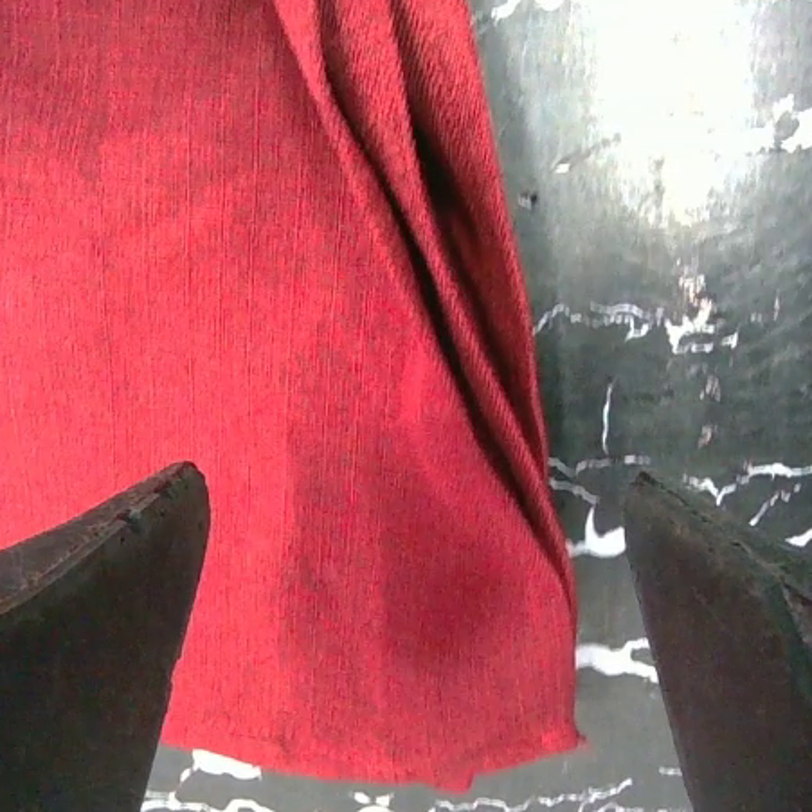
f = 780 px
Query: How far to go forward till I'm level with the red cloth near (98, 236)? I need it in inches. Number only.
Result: 2.5
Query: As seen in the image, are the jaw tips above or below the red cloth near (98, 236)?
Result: below
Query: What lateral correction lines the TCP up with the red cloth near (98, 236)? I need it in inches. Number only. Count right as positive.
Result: -3.0
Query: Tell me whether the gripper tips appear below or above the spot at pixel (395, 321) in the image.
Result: below
